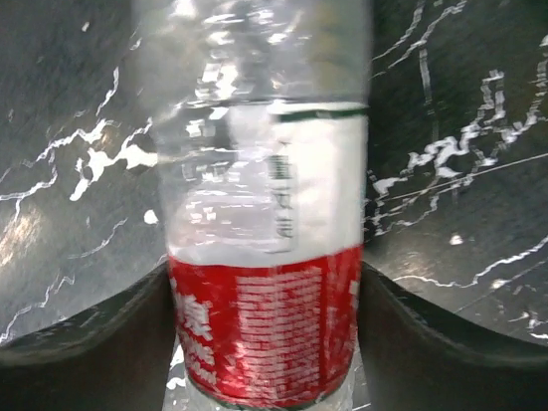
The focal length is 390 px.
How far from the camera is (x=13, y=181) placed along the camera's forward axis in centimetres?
16.9

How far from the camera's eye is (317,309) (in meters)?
0.108

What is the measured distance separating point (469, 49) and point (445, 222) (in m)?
0.063

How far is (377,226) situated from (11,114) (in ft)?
0.514

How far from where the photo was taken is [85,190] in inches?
6.54

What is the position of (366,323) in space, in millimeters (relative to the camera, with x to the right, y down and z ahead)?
(29, 37, 121)

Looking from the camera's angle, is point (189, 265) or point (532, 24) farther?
point (532, 24)

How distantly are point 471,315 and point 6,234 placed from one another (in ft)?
0.694

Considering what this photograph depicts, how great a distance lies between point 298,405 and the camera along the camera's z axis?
0.371 feet

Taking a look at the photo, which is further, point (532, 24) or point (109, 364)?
point (532, 24)

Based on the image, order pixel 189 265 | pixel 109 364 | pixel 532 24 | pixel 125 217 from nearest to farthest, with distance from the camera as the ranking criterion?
pixel 109 364 < pixel 189 265 < pixel 532 24 < pixel 125 217

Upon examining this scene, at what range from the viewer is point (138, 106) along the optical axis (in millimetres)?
153

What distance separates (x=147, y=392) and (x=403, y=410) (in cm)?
6.5

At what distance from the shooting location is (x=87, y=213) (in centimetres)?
17.0

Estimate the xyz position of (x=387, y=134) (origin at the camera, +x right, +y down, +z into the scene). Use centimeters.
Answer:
(4.2, -2.6, 14.5)

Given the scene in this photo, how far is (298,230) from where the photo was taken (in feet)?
0.328

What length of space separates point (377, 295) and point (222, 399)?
0.179ft

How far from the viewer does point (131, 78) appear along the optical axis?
150 millimetres

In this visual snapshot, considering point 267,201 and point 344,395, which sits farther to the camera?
point 344,395

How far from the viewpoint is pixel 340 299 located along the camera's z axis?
0.113 meters

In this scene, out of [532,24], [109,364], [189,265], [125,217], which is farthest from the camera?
[125,217]

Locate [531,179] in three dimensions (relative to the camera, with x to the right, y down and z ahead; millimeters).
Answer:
(96, -10, 144)

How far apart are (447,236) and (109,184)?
0.140 m
